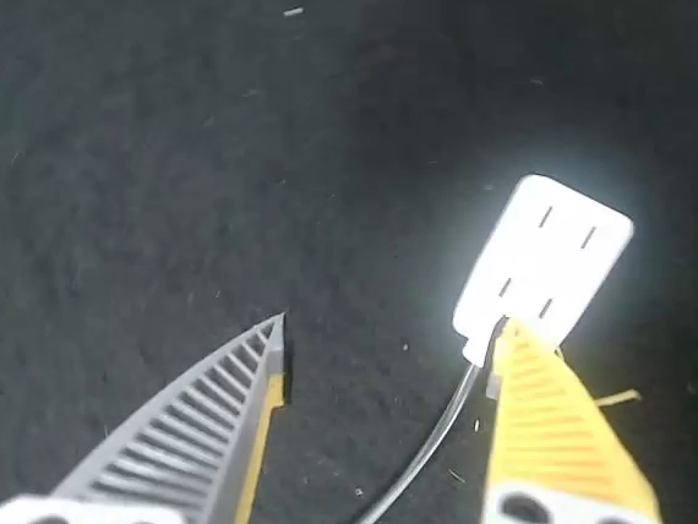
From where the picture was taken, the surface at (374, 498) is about 7 inches away.
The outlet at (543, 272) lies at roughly 6 inches from the camera.
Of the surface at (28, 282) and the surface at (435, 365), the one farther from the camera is the surface at (28, 282).
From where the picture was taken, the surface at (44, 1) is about 8 inches away.
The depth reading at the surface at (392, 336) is 7 inches.
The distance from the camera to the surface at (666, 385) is 6 inches.
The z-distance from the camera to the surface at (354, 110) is 7 inches.
